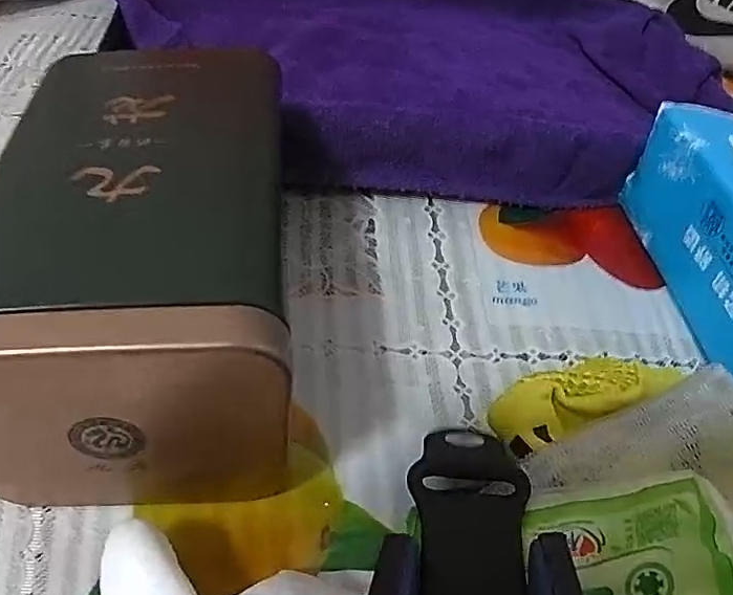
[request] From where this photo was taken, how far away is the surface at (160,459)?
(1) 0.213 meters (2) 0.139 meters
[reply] 2
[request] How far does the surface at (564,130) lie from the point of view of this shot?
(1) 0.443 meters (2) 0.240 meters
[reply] 2
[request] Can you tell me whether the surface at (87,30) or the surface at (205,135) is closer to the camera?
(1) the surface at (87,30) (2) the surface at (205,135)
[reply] 2
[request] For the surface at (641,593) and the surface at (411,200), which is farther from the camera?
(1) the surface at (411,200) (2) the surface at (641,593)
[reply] 1
